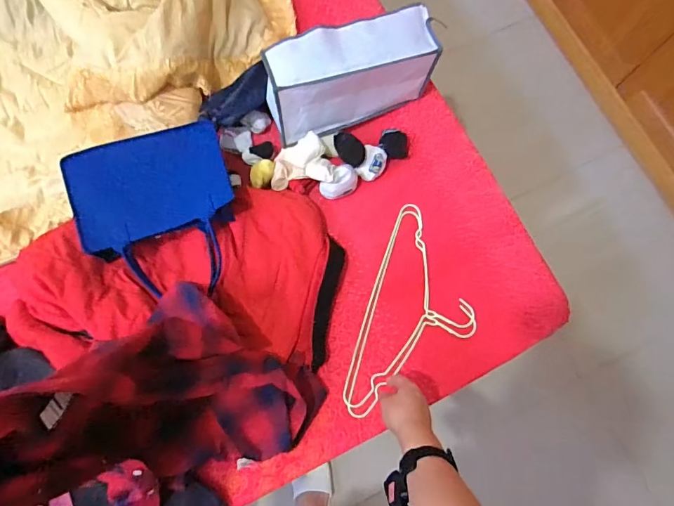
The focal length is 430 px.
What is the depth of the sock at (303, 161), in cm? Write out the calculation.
Edge pixels: (274, 166), (335, 166)
Physical span ≈ 13.1 cm
Apparent span = 335 - 274 = 61 px
Depth = focal length * physical span / apparent span = 430 * 13.1 / 61 = 92.3 cm
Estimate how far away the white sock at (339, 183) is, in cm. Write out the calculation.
Edge pixels: (324, 198), (354, 169)
Physical span ≈ 8.9 cm
Apparent span = sqrt((354 - 324)^2 + (198 - 169)^2) = 42 px
Depth = focal length * physical span / apparent span = 430 * 8.9 / 42 = 91.1 cm
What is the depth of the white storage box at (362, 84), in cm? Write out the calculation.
Edge pixels: (267, 101), (437, 40)
Physical span ≈ 37.9 cm
Apparent span = sqrt((437 - 267)^2 + (101 - 40)^2) = 181 px
Depth = focal length * physical span / apparent span = 430 * 37.9 / 181 = 90.0 cm
